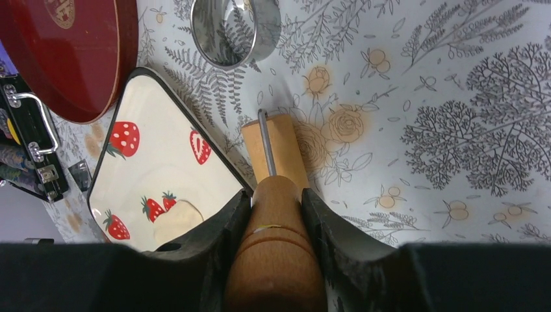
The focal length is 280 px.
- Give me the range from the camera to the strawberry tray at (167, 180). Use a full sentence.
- From the viewpoint of this photo, the strawberry tray at (167, 180) is 35.3 centimeters away.
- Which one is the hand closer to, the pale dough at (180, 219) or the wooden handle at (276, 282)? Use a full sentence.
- In the comparison of the pale dough at (180, 219) and the wooden handle at (276, 282), the gripper's nearest is the wooden handle.
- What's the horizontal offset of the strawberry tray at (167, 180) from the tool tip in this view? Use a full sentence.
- Measured sideways from the fingers, the position of the strawberry tray at (167, 180) is 13.9 centimeters to the left.
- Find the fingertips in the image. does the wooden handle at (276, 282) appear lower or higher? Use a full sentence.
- In the image, the wooden handle at (276, 282) appears lower than the fingertips.
